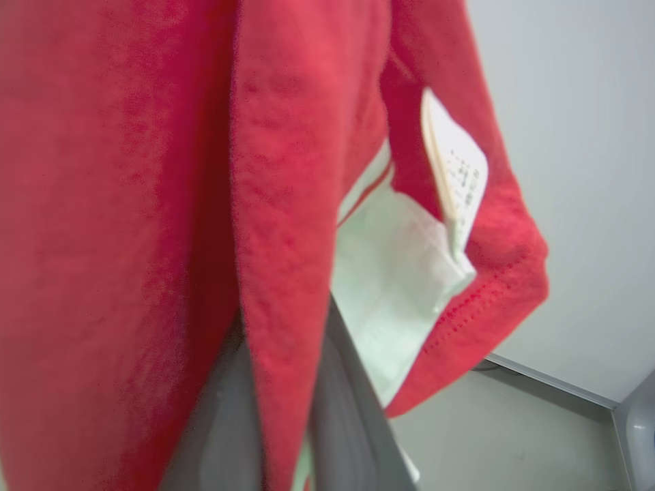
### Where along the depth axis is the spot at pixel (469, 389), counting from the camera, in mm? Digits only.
648

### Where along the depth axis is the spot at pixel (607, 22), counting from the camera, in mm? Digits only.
363

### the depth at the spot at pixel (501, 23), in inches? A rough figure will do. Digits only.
16

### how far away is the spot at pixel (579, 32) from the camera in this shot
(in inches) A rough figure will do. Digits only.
15

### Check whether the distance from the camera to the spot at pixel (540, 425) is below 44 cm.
No

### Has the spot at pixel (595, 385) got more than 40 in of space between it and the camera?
No

